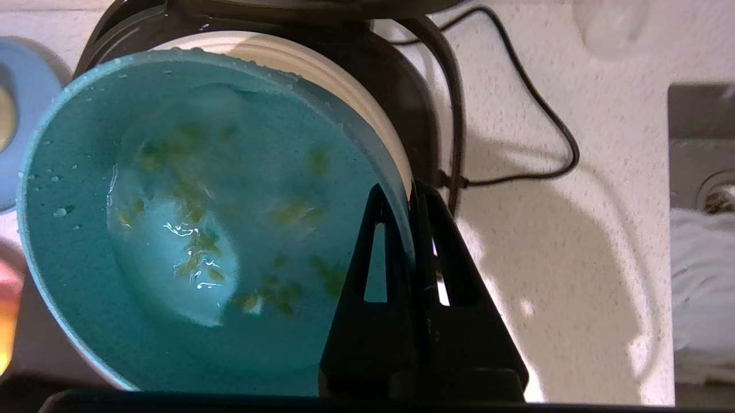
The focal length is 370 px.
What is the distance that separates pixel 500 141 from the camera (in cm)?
40.6

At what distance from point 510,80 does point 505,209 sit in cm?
14.5

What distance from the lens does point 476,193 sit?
1.326ft

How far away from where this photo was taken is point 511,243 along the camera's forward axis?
398 millimetres

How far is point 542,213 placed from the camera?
398mm

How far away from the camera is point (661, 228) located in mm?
387

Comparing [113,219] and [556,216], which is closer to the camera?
[113,219]

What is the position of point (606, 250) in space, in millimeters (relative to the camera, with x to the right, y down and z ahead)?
(253, 46, 390)

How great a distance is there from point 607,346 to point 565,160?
0.662ft

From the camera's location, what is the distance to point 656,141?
15.47 inches

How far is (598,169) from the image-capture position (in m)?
0.396

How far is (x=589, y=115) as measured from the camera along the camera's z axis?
0.399 metres

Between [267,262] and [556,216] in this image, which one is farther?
[556,216]

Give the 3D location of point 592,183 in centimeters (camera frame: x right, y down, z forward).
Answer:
(24.2, -2.6, 39.6)

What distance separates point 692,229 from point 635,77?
1.446 feet

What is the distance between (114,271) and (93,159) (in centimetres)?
4.5

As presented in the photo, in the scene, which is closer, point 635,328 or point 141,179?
point 141,179

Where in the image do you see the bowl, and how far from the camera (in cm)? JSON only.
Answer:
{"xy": [74, 241], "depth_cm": 13.3}
